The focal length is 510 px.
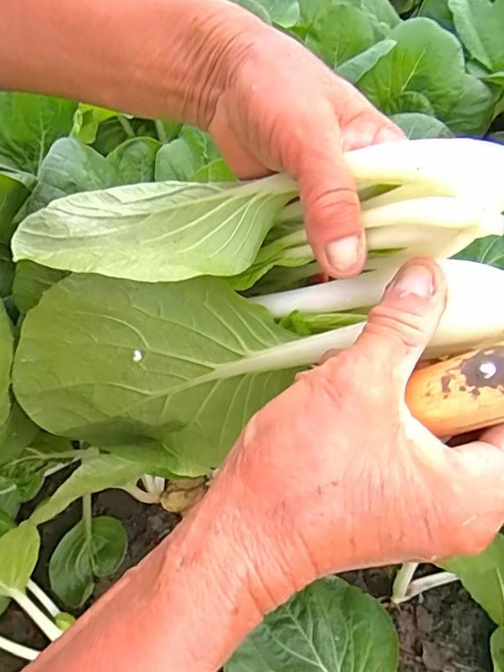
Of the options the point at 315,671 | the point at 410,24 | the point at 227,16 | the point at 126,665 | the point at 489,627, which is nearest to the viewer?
the point at 126,665

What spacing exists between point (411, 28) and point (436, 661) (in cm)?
66.8

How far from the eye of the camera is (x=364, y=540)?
153 mm

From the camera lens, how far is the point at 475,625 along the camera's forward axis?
16.63 inches

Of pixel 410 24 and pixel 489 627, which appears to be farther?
pixel 410 24

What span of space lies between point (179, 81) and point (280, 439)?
0.560ft

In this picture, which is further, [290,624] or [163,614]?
[290,624]

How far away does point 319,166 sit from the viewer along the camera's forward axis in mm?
191

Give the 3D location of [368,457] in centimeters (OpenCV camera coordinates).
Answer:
(3.5, 3.6, 15.2)

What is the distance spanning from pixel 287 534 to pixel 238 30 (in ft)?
0.652

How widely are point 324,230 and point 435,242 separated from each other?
0.041 m

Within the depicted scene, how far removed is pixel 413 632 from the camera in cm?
41.9

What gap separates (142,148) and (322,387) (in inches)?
13.77

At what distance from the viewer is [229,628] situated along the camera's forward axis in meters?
0.146

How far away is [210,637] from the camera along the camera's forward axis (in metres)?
0.145

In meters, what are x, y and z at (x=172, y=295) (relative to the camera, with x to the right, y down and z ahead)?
(-0.039, -0.020, 0.252)

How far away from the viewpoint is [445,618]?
0.426 meters

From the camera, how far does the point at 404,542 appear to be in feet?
0.503

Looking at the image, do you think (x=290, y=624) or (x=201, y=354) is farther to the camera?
(x=290, y=624)

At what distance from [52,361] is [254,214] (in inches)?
5.38

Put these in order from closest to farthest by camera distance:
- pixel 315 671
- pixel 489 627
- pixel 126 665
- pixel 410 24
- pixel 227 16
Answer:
1. pixel 126 665
2. pixel 227 16
3. pixel 315 671
4. pixel 489 627
5. pixel 410 24

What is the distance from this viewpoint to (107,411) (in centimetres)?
28.0

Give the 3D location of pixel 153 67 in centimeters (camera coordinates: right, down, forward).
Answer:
(-4.4, -12.2, 23.2)
